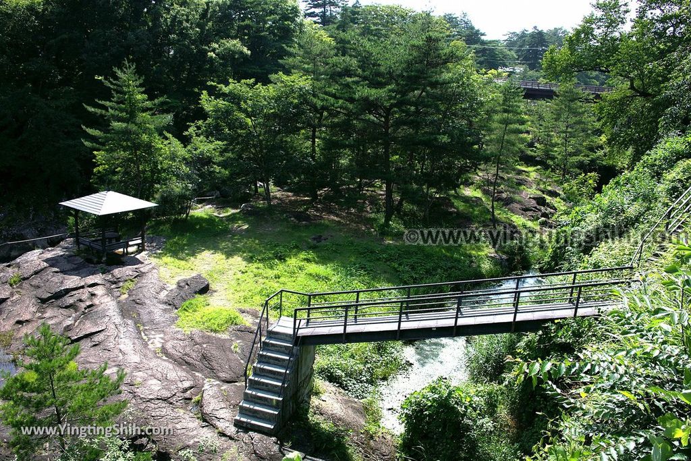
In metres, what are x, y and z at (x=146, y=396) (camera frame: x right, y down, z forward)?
(-4.46, 3.73, 10.18)

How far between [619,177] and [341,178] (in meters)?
13.4

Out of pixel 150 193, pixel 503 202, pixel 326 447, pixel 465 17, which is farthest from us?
pixel 465 17

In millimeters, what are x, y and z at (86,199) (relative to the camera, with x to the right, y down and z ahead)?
(-9632, -1155, 16875)

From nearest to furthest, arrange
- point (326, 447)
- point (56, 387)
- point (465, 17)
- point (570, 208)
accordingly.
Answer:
point (56, 387) → point (326, 447) → point (570, 208) → point (465, 17)

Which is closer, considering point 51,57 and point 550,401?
point 550,401

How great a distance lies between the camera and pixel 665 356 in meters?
5.29

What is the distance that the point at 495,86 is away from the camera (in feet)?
101

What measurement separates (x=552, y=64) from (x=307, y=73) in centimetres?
1824

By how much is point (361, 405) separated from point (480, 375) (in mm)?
3974

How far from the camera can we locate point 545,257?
2097 centimetres

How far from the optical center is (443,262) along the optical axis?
856 inches

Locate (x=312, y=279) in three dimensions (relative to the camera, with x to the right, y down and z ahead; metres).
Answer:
(-1.31, 1.97, 18.09)

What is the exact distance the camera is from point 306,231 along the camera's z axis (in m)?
23.1

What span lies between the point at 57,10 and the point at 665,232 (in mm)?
33827

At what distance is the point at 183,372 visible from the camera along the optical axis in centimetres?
1128

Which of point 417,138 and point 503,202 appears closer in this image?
point 417,138

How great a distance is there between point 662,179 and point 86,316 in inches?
782

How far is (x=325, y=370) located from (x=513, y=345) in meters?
5.64

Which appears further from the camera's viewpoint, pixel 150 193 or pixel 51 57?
pixel 51 57

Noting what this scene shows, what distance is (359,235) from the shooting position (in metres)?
23.5

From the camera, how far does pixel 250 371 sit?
1161 centimetres

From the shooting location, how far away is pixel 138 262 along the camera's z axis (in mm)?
17469
